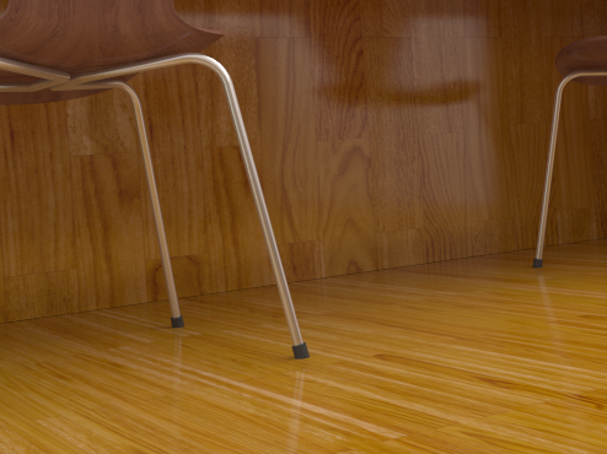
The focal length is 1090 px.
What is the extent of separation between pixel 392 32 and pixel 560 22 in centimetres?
45

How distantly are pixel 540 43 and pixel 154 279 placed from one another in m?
1.00

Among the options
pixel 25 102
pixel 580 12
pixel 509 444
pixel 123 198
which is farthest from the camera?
pixel 580 12

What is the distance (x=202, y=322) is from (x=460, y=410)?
71 centimetres

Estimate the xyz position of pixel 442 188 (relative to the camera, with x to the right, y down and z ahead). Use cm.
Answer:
(28, -8, 219)

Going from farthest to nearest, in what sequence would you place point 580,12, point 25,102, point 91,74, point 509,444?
point 580,12
point 25,102
point 91,74
point 509,444

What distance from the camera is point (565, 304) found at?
150 centimetres

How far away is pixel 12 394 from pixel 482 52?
53.2 inches

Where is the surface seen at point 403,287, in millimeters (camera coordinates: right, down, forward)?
(168, 101, 1826)

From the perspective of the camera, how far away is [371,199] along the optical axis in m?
2.10

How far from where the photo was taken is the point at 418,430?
909 millimetres

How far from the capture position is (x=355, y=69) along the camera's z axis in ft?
6.83

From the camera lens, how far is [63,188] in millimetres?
1811

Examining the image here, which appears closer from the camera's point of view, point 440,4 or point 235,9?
point 235,9

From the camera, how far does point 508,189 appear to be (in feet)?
7.45

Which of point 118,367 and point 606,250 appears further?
point 606,250

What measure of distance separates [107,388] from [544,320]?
0.55 m

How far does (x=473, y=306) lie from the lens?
156 cm

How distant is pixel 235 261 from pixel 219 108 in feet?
0.90

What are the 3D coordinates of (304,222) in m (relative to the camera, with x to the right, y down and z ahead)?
(0.00, -0.01, 2.03)

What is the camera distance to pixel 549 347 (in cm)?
121

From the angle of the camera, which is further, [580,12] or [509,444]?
[580,12]

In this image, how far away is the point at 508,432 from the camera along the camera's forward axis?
0.88m
